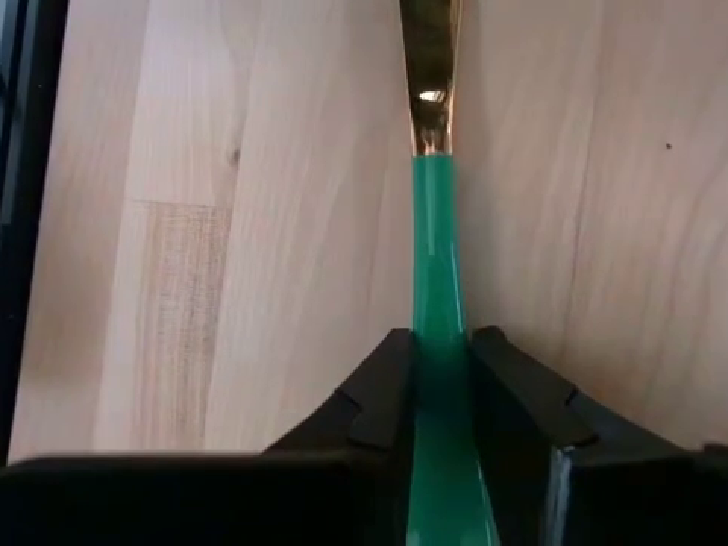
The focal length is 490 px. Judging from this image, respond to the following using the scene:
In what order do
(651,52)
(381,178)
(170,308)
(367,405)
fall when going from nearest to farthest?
(367,405) → (651,52) → (381,178) → (170,308)

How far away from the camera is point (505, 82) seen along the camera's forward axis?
0.352 ft

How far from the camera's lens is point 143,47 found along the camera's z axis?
0.166 m

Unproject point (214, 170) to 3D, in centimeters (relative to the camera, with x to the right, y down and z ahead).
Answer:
(-4.3, -3.0, 14.7)

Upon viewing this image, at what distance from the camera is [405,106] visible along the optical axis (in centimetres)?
11.9

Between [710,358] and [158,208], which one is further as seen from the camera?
[158,208]

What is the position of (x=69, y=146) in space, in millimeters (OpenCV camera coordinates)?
(-104, -45, 183)

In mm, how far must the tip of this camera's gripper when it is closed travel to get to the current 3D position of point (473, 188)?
38

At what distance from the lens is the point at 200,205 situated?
0.490 feet

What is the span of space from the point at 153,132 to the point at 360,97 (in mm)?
75

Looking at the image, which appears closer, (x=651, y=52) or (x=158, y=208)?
(x=651, y=52)

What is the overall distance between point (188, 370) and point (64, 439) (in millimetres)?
62

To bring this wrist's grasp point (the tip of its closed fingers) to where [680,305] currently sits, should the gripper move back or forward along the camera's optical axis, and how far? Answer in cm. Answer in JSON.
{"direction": "back", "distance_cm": 1.9}

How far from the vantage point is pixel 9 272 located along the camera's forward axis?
0.189 metres

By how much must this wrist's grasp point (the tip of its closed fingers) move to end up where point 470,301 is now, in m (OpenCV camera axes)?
(0.005, -0.012, 0.000)

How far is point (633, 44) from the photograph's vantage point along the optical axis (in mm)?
95

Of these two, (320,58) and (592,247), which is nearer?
(592,247)

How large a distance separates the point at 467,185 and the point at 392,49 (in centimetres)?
4.1

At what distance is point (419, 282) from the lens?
0.355 ft

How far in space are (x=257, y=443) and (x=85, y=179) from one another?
111mm

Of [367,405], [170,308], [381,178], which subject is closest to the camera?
[367,405]

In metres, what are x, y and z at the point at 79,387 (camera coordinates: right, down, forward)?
(-0.094, 0.038, 0.171)

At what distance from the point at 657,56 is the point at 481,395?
7.4 centimetres

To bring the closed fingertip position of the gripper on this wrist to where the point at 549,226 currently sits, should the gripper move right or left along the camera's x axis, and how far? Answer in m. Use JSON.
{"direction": "right", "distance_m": 0.020}

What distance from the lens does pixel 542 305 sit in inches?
3.98

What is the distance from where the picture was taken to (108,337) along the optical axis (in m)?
0.166

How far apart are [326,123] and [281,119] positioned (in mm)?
15
